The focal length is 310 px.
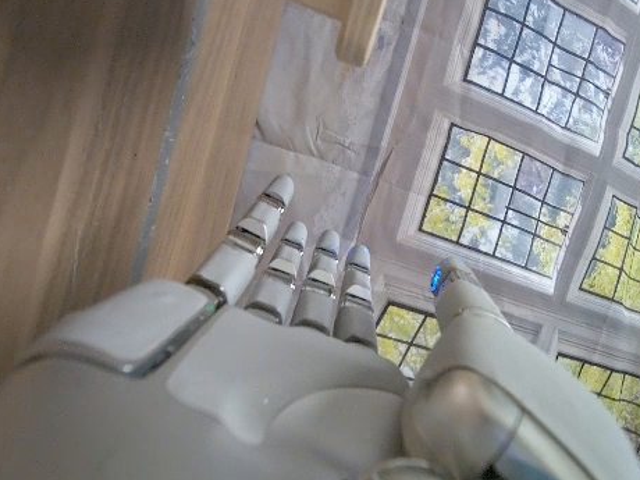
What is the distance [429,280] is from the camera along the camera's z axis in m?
0.491

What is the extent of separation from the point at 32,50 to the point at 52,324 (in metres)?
0.108

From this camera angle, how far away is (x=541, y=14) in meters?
0.497

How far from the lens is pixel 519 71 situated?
49.5 cm

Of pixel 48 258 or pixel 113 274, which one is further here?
pixel 113 274

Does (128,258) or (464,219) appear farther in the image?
(464,219)

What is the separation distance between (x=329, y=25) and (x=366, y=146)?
0.579ft

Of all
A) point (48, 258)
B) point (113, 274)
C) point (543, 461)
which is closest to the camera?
point (543, 461)

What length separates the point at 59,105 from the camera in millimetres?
125

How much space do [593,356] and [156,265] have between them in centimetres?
73.5

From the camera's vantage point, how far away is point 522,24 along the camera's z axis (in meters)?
0.494

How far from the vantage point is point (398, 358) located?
49.5cm

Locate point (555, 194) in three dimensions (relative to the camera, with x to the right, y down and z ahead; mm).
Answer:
(401, -71, 514)

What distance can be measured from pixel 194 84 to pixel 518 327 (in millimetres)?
569

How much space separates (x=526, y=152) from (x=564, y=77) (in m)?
0.131

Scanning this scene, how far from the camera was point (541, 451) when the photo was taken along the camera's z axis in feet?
0.157

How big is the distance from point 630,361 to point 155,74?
869 millimetres

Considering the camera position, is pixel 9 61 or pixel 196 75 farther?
pixel 196 75

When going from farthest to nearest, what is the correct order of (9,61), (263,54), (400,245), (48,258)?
(400,245) → (263,54) → (48,258) → (9,61)

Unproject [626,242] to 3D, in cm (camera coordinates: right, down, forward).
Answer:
(56.3, 0.5, 54.7)

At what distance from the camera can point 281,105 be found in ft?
1.572

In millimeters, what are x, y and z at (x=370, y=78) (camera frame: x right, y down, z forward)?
(79, -227, 480)

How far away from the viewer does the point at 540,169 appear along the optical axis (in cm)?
50.7
